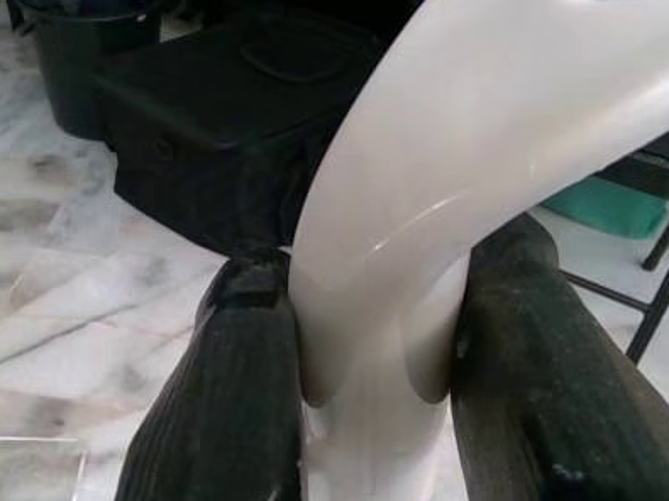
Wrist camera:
range the point at [403, 439] to the point at [312, 315] (cm)	3
extra camera distance the point at [85, 153] compared to the point at [403, 439] (cm)	123
nearest pick (the point at [398, 227], the point at [327, 423])	point at [398, 227]
farther object (the point at [461, 390] | the point at [168, 249])	point at [168, 249]
the point at [312, 315] depth (from camera) (cm)	8
